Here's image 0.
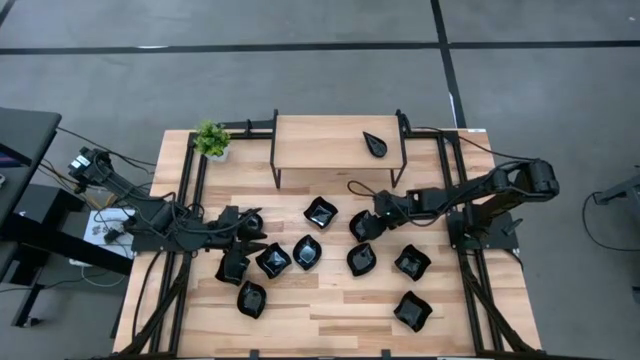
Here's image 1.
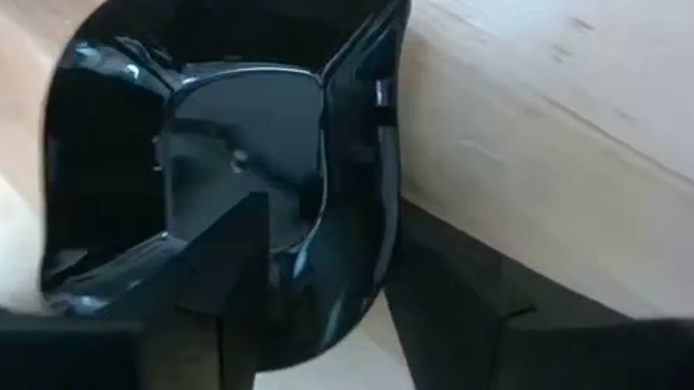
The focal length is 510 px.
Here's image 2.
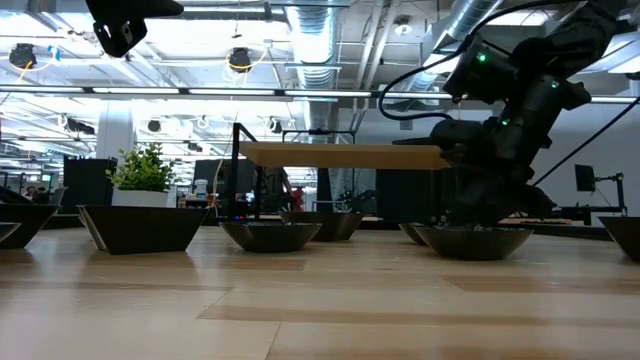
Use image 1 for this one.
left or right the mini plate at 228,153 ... left
